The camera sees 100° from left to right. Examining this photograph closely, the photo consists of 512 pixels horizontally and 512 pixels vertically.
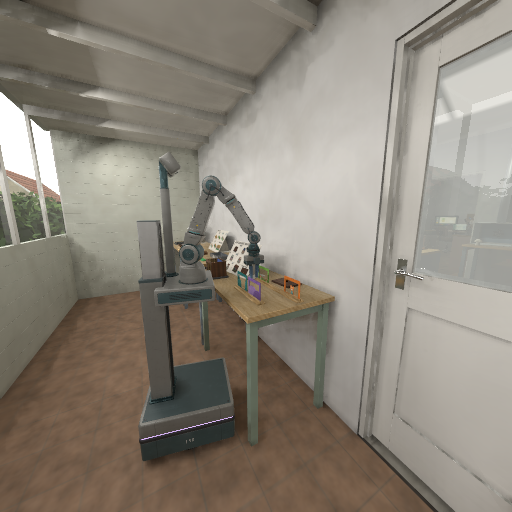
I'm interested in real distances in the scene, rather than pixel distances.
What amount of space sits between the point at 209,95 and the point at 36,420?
2952 millimetres

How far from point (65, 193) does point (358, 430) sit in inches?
171.64

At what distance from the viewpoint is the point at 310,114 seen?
136.8 cm

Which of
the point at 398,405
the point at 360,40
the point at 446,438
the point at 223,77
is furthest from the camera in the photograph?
the point at 223,77

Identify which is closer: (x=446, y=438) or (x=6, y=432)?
(x=446, y=438)

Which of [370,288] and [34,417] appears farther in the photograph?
[34,417]

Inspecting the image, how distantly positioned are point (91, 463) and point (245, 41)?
2754mm

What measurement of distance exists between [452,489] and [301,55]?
2.456 metres

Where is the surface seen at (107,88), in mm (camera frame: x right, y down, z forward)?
(-1414, -1595, 2014)

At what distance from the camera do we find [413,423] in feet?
3.486

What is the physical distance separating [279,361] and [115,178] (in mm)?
3596

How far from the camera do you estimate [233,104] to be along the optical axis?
2317 millimetres

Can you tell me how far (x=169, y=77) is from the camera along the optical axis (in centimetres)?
186.7

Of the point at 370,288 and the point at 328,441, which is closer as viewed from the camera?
the point at 370,288

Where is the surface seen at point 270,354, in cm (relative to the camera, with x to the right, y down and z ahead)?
(13.8, 93.5, 200.9)

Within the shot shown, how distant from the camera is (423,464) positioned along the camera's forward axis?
1.025 metres

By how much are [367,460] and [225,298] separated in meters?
1.155

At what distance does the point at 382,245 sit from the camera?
1043mm

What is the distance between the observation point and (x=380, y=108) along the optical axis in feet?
3.220

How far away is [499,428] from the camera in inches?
31.22

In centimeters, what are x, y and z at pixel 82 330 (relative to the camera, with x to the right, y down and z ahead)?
(-201.2, 86.4, 245.3)

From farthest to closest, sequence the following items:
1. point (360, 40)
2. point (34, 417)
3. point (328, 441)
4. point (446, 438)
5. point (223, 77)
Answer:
point (223, 77) > point (34, 417) > point (328, 441) > point (360, 40) > point (446, 438)

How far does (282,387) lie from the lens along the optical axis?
1619 millimetres
